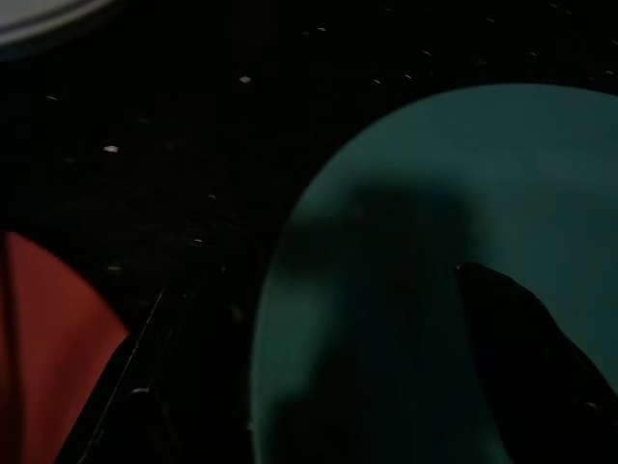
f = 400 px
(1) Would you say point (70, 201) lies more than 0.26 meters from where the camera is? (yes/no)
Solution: No
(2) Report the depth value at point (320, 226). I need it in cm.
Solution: About 13.3 centimeters
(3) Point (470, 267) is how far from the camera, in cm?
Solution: About 10.2 centimeters
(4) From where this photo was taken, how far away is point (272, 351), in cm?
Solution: About 11.6 centimeters
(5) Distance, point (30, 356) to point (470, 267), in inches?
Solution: About 4.9 inches
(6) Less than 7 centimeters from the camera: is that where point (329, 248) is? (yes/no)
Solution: No
